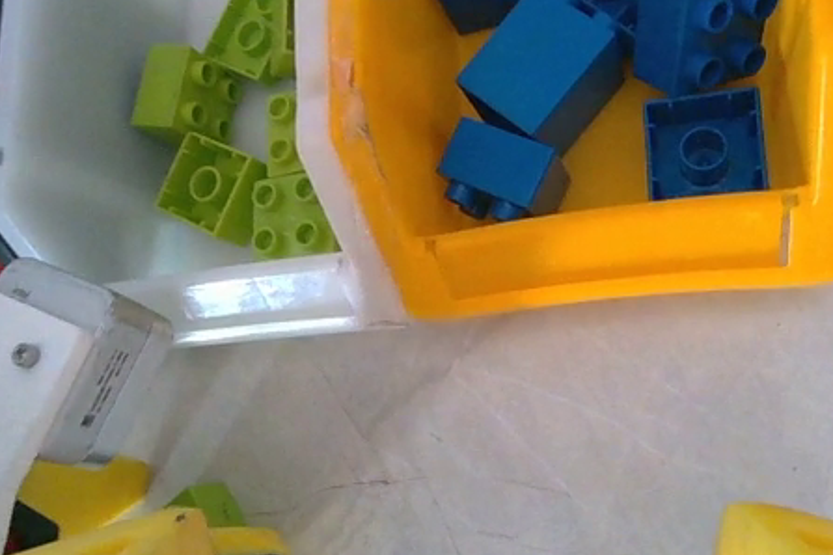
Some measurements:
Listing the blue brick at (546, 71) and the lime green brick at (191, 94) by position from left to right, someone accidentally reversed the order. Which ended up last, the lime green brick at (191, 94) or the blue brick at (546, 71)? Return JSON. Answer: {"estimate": "the lime green brick"}
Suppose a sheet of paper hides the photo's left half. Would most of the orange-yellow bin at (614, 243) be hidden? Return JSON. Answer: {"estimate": "no"}
